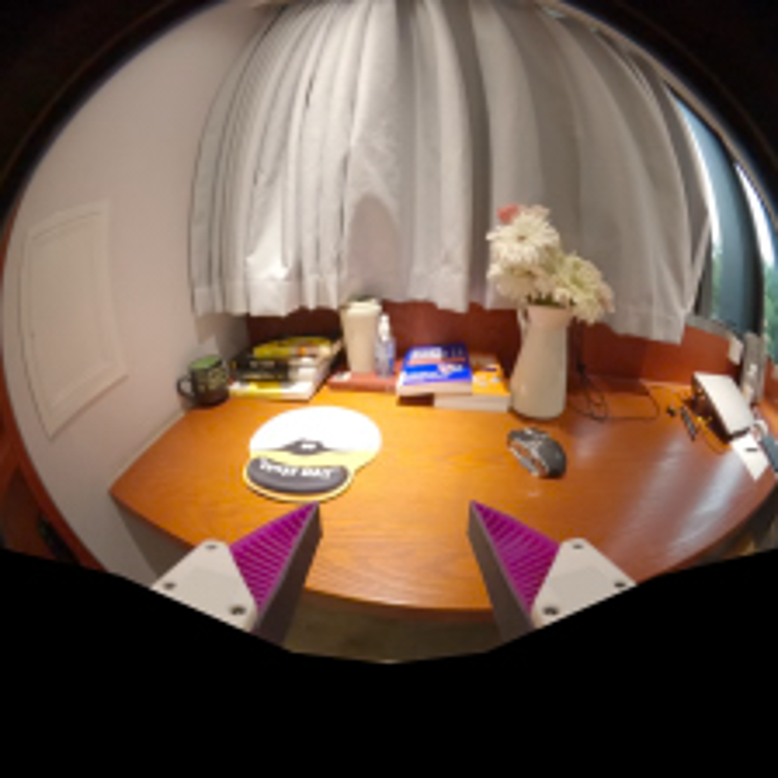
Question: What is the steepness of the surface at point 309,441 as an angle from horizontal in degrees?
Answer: 2

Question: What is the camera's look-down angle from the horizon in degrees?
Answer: 27

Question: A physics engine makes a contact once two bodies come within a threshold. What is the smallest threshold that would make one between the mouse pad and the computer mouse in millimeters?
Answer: 213

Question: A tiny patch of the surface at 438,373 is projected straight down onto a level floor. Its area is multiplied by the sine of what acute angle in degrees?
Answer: 84

